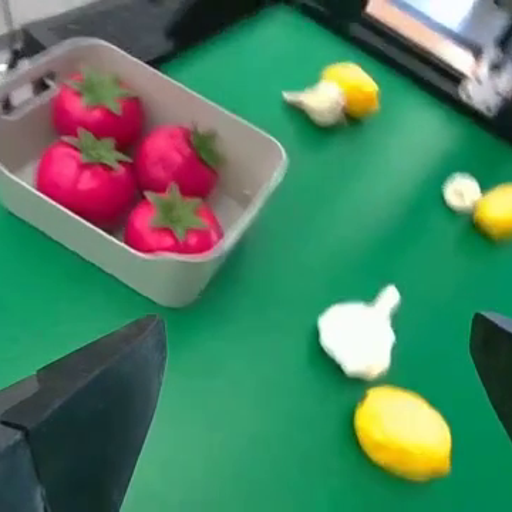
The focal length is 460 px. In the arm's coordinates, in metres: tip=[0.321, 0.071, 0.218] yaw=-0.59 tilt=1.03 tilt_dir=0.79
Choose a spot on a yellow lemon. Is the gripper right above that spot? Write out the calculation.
Yellow lemon: pixel (401, 427)
Where the gripper would land: (181, 504)
Error right in the picture ≈ 0.131 m
Error up in the picture ≈ 0.045 m
Picture right, in the arm's axes = (cos(yaw), sin(yaw)) = (cos(-0.59), sin(-0.59)) = (0.831, -0.556)
Picture up, in the arm's axes = (-sin(yaw), cos(yaw)) = (0.556, 0.831)
Move = error right * picture right + error up * picture up = 0.131 * (0.831, -0.556) + 0.045 * (0.556, 0.831) = (0.134, -0.035) m
Target = tip + move = (0.321, 0.071) + (0.134, -0.035) = (0.455, 0.036) m
Length of the move = sqrt(0.134^2 + (-0.035)^2) = 0.138 m
Lined up (within 0.02 m)? 0.138 >= 0.02, so no
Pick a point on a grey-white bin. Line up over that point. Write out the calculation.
Grey-white bin: pixel (12, 137)
Where the gripper would land: (181, 504)
Error right in the picture ≈ -0.162 m
Error up in the picture ≈ 0.228 m
Picture right, in the arm's axes = (cos(yaw), sin(yaw)) = (cos(-0.59), sin(-0.59)) = (0.831, -0.556)
Picture up, in the arm's axes = (-sin(yaw), cos(yaw)) = (0.556, 0.831)
Move = error right * picture right + error up * picture up = -0.162 * (0.831, -0.556) + 0.228 * (0.556, 0.831) = (-0.008, 0.280) m
Target = tip + move = (0.321, 0.071) + (-0.008, 0.280) = (0.313, 0.351) m
Length of the move = sqrt((-0.008)^2 + 0.280^2) = 0.280 m
Lined up to begin with (within 0.02 m)? 0.280 >= 0.02, so no
